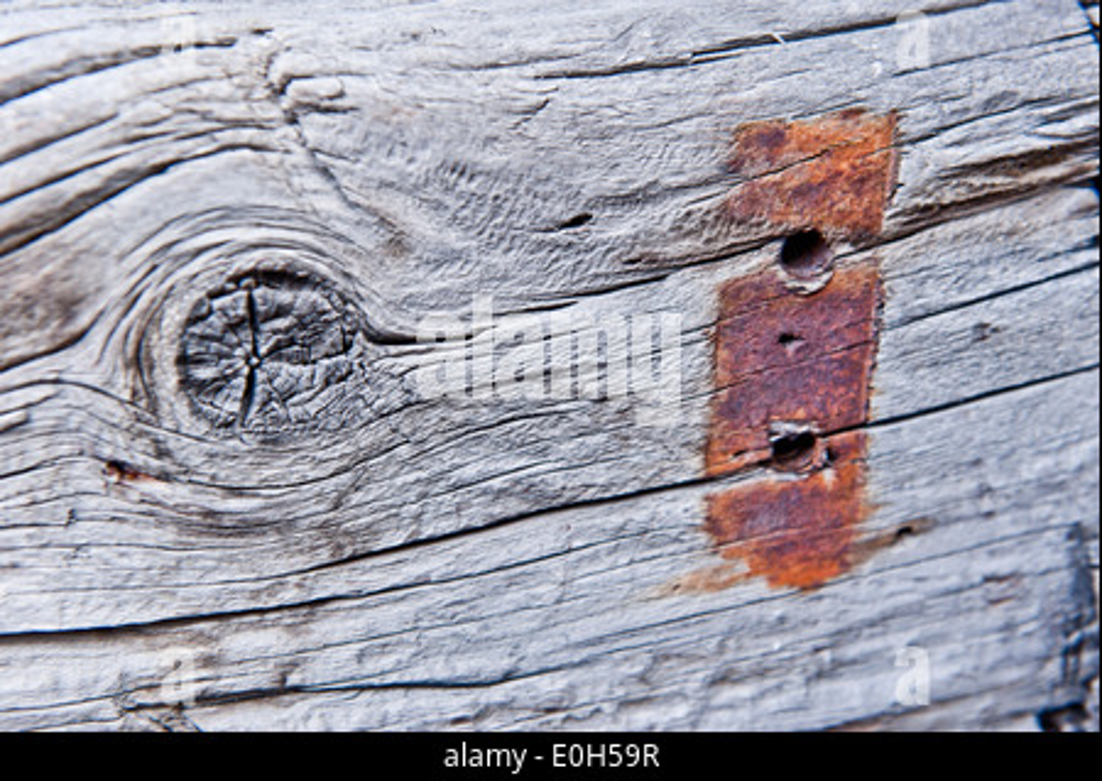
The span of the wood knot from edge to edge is 3.5 centimetres.
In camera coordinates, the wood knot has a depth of 24.0 centimetres.
